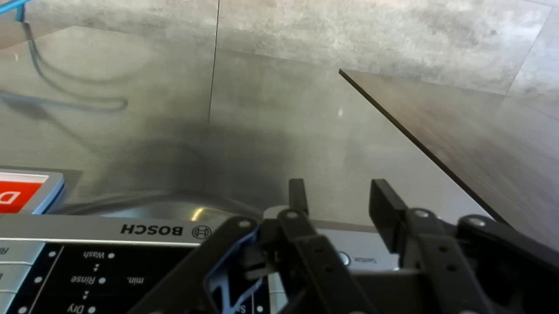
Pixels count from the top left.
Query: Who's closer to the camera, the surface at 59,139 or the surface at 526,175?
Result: the surface at 59,139
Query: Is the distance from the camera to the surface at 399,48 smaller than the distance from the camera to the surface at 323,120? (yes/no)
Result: no
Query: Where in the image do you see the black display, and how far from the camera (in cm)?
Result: 131,278, 16.7 cm
